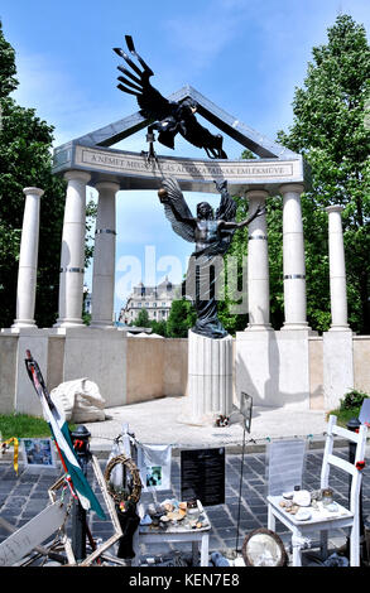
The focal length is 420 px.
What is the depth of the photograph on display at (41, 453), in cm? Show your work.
Endpoints: (22, 453), (55, 453)
Physical size ≈ 31.3 cm
Size in the image = 55 - 22 = 33 px
Distance = focal length × physical size / size in the image = 420 × 31.3 / 33 = 398.4 cm
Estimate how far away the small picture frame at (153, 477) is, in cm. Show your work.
Endpoints: (153, 465), (153, 486)
Physical size ≈ 18.0 cm
Size in the image = 486 - 465 = 21 px
Distance = focal length × physical size / size in the image = 420 × 18.0 / 21 = 360.0 cm
